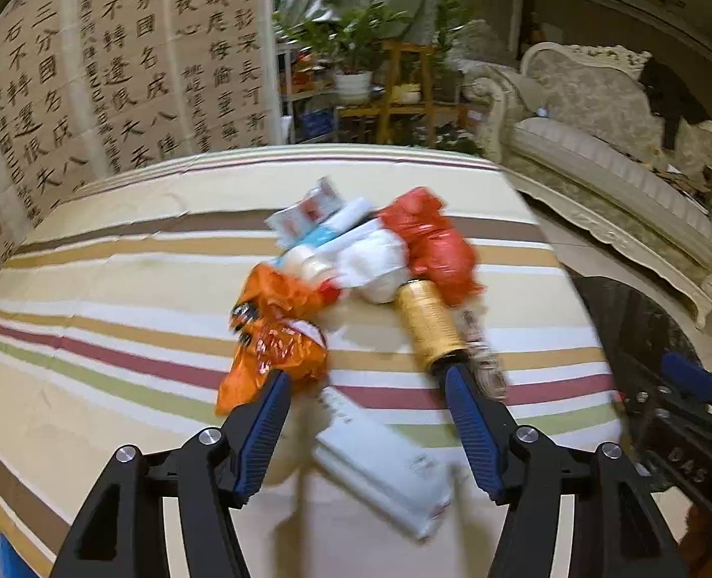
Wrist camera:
[request] How far off is pixel [546, 405] from whoever took this picture?
[reply] 0.135 m
[request] Which sits further from the lens, the white packet at [384, 468] or pixel [576, 271]?
[reply] pixel [576, 271]
[request] If I'm looking through this camera, how far away is pixel [125, 308]?
[reply] 0.188 m
[request] Which is at less depth: pixel [414, 463] or pixel [276, 193]?
[reply] pixel [414, 463]
[request] Where along the depth axis is pixel [560, 168], counting from the camera?
[reply] 1.155 m
[request] how far between pixel [125, 308] and the white packet at [384, 468]
[reply] 0.211 m
[request] For this image, is pixel [460, 126] less than 3.1 m away from the camera?
[reply] yes
